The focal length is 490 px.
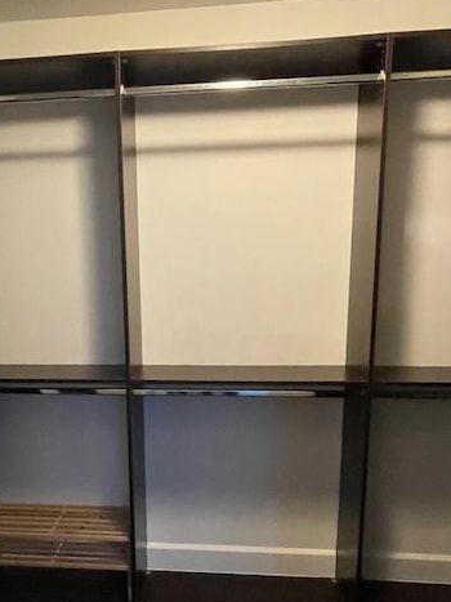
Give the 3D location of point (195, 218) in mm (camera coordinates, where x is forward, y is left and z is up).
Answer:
(2102, 137, 335)

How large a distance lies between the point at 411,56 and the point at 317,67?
0.32m

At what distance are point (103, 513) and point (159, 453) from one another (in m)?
0.38

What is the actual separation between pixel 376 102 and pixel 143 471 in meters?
1.72

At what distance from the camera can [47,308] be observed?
211 centimetres

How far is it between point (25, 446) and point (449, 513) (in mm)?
1963

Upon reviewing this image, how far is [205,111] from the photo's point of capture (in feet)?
6.81

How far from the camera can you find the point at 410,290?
83.4 inches

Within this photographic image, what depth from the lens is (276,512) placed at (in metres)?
2.23

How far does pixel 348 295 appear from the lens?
2.13 m

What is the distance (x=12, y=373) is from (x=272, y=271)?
1.17 meters

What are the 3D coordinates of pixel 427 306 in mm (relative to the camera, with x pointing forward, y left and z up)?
(2126, -818, -36)

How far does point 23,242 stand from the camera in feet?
6.84

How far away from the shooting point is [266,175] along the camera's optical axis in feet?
6.88

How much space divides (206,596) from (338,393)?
1.10 m

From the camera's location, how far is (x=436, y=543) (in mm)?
2230

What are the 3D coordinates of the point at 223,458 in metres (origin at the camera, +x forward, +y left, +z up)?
(2.21, 0.01, -0.73)

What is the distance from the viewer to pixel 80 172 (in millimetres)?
2074
